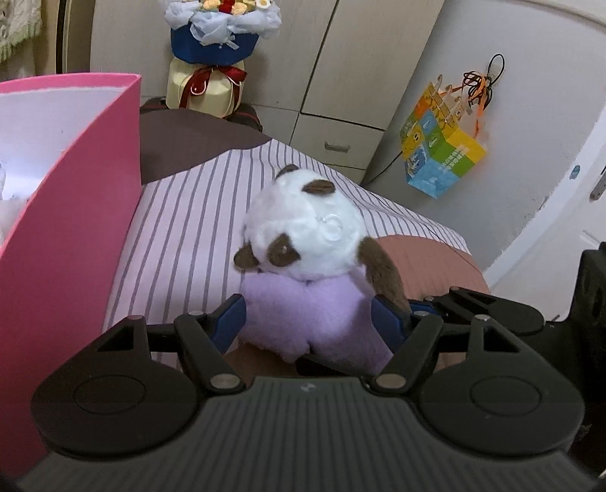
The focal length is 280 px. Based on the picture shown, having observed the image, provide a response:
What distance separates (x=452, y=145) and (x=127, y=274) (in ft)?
2.054

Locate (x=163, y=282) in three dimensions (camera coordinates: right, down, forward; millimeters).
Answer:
(-96, 33, 172)

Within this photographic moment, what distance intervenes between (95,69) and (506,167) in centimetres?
111.9

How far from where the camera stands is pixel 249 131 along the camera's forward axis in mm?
379

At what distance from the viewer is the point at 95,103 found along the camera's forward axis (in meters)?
0.148

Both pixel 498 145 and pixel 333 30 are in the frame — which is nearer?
pixel 498 145

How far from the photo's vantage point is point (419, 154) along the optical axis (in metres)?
0.633

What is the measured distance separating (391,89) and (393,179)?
12.91 inches

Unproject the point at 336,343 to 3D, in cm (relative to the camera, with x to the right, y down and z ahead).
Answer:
(1.7, 6.3, 15.2)

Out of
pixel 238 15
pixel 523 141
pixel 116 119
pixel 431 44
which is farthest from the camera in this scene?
pixel 431 44

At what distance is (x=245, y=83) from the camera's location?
74.3cm

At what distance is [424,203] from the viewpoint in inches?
30.59

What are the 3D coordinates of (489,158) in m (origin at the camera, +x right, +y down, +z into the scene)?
(0.432, -0.176, 0.547)

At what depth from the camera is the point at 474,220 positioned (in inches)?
23.16

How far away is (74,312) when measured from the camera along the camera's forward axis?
0.097 metres

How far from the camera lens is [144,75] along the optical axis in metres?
0.624

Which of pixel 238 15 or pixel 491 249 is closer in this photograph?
pixel 238 15

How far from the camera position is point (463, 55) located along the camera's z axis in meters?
0.616

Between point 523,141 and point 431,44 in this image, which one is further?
point 431,44

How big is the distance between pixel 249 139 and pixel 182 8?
316 millimetres

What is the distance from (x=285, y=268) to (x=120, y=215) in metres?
0.122

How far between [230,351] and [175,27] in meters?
0.541

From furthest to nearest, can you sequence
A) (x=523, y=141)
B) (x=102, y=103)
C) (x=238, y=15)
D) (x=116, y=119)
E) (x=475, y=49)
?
(x=475, y=49), (x=523, y=141), (x=238, y=15), (x=102, y=103), (x=116, y=119)
